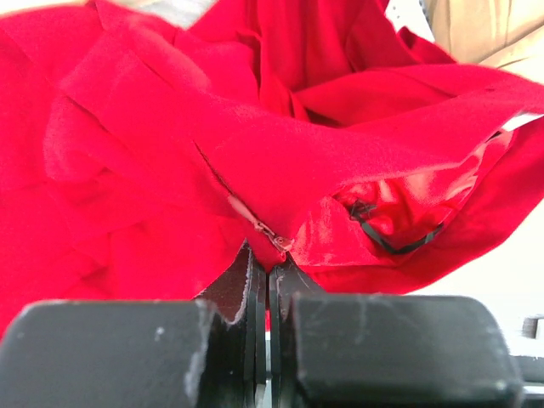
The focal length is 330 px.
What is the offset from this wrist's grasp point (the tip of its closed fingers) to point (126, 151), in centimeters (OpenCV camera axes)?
(-9.1, -5.3, 6.4)

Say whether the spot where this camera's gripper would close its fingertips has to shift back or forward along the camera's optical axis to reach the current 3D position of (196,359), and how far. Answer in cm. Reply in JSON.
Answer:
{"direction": "back", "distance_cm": 11.4}

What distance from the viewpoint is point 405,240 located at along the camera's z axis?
28.4 cm

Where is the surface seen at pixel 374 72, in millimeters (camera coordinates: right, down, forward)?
(75, -98, 244)

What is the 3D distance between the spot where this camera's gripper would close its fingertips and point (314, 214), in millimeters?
102

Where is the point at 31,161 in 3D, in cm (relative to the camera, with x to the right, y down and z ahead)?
(-17.8, -3.3, 24.3)

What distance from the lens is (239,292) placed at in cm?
8.6

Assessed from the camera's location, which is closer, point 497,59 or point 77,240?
point 77,240

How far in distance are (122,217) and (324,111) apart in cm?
17.5

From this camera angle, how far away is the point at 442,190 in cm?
24.6

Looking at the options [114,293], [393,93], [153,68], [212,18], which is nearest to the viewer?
[153,68]

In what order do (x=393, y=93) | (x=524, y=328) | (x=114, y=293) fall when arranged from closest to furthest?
(x=393, y=93) < (x=114, y=293) < (x=524, y=328)

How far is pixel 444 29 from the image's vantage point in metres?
0.325

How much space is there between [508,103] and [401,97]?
71mm

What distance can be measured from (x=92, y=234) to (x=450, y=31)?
0.369 metres

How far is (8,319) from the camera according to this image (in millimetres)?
249

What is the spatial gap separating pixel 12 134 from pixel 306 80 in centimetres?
24.5

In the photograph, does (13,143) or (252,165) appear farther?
(13,143)

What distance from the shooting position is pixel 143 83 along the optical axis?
8.12 inches

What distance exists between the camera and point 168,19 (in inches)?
11.43

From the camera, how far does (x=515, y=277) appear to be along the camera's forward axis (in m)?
0.444

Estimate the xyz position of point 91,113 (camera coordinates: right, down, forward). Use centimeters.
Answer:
(-12.1, -6.2, 22.1)

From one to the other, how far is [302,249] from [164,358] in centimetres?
21.1

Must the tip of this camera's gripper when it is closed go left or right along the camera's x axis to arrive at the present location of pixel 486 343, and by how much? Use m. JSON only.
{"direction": "right", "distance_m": 0.024}

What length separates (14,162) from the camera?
0.240m

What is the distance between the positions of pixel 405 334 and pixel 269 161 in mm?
108
